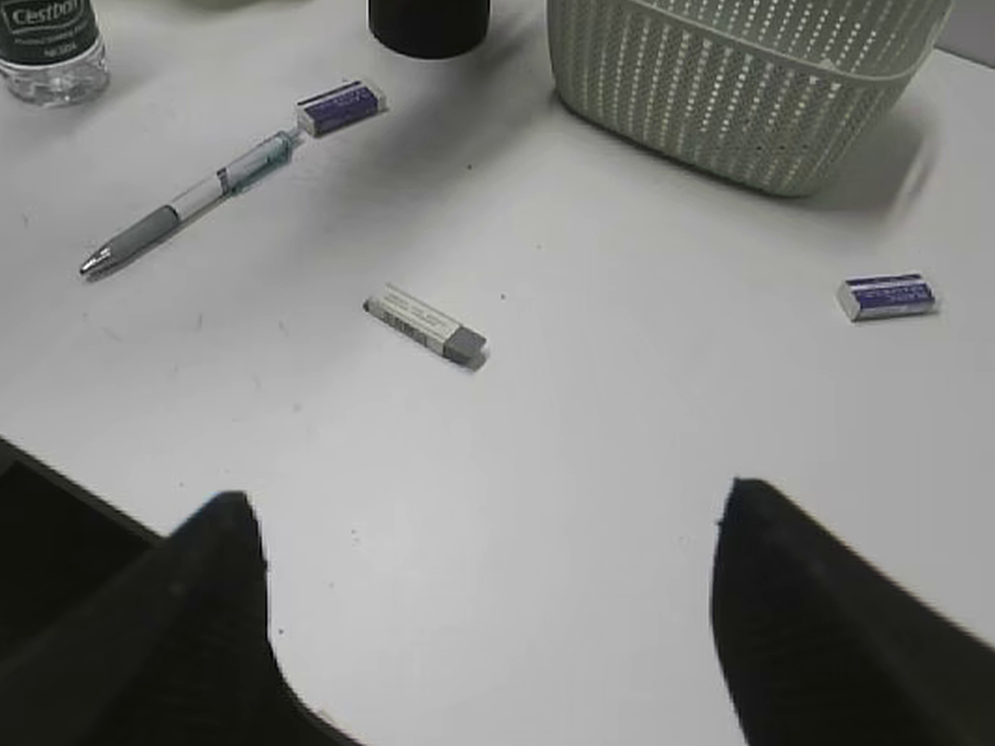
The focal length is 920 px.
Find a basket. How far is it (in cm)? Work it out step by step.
Location: (749, 66)
Endpoints: (554, 74), (913, 74)
Size in pixels = 913 - 554 = 359 px
True size ≈ 19.1 cm
Depth = focal length × true size / size in pixels = 920 × 19.1 / 359 = 48.9 cm
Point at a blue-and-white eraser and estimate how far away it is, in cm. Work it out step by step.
Location: (906, 294)
Endpoints: (840, 301), (933, 293)
Size in pixels = √((933 - 840)² + (301 - 293)²) = 93 px
True size ≈ 4.7 cm
Depth = focal length × true size / size in pixels = 920 × 4.7 / 93 = 46.5 cm
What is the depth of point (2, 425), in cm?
38.9
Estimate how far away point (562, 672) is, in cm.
34.2
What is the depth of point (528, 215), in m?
0.493
